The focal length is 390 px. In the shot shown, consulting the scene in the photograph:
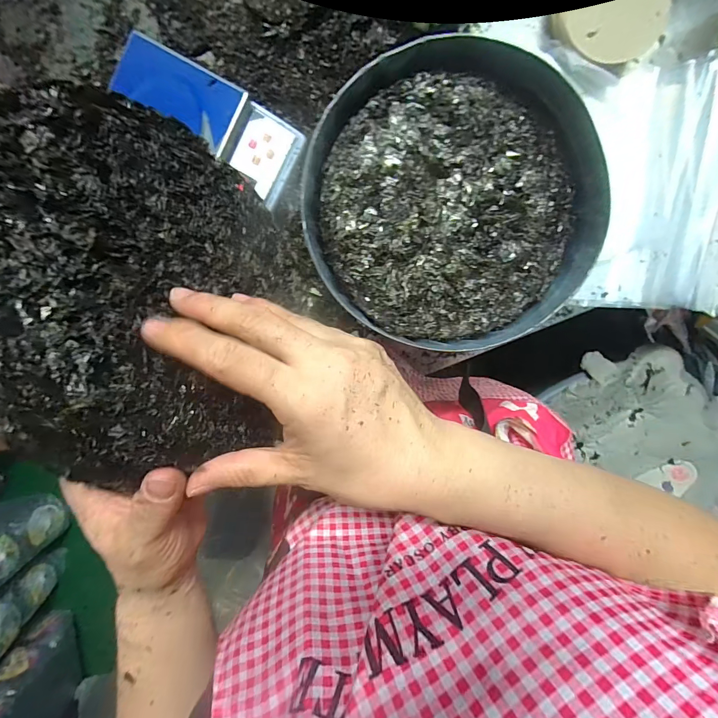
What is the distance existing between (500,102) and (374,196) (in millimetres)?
119

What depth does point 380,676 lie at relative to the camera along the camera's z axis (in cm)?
16.2

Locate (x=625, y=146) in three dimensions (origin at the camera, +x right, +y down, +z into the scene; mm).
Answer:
(446, -356, 651)

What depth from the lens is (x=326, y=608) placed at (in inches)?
8.53

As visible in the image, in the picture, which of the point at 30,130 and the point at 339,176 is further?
the point at 339,176

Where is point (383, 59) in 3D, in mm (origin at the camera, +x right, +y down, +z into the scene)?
(18, -217, 281)

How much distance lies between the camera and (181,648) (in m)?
0.267

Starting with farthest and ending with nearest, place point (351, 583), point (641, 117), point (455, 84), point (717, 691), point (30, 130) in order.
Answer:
point (641, 117) → point (455, 84) → point (351, 583) → point (30, 130) → point (717, 691)

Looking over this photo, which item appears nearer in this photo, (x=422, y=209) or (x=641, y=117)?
(x=422, y=209)

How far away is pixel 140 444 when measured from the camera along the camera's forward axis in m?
0.178

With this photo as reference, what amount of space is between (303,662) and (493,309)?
0.903 ft

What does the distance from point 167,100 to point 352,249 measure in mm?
508

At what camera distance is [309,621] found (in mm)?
207

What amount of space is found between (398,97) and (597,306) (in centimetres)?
59.1

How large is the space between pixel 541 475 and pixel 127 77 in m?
0.780

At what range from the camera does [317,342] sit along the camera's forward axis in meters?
0.192

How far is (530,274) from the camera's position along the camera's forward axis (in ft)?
1.076

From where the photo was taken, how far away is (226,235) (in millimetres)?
261

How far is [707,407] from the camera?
84.5cm

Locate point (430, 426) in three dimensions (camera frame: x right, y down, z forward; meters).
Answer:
(0.038, 0.036, 0.208)

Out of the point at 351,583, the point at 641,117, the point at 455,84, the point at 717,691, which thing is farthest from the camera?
the point at 641,117

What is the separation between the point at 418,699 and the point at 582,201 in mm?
342
